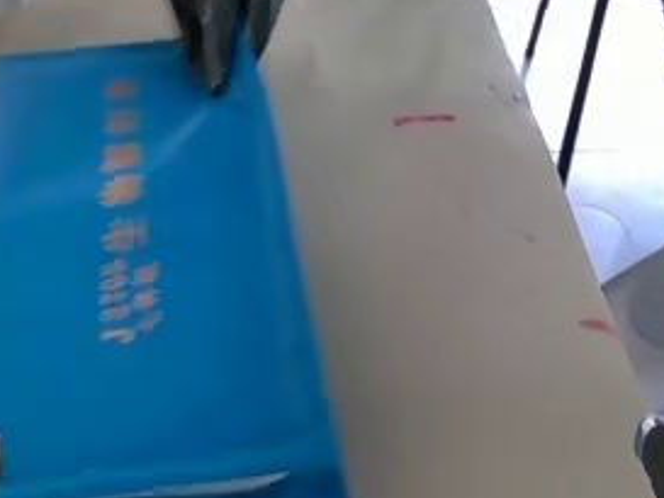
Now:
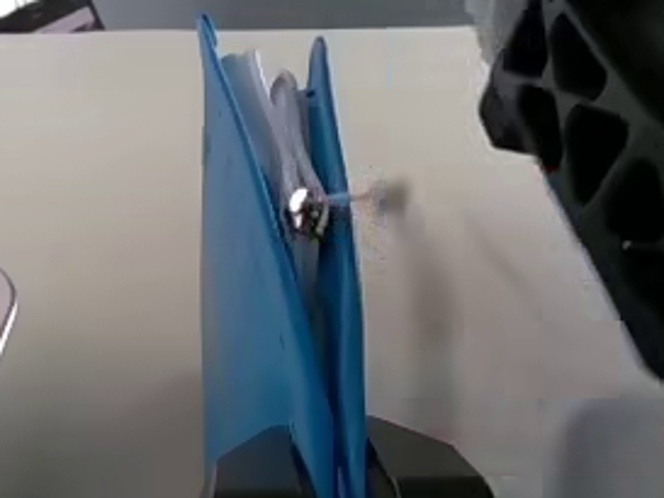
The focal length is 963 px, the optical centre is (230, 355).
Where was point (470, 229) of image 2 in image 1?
out of view
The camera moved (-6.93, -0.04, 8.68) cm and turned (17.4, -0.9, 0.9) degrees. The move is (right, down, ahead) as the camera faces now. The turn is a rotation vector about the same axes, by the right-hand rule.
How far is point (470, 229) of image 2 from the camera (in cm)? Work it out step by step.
Match in image 1: out of view, so can't triangulate
Depth by eye ≈ 32.8 cm
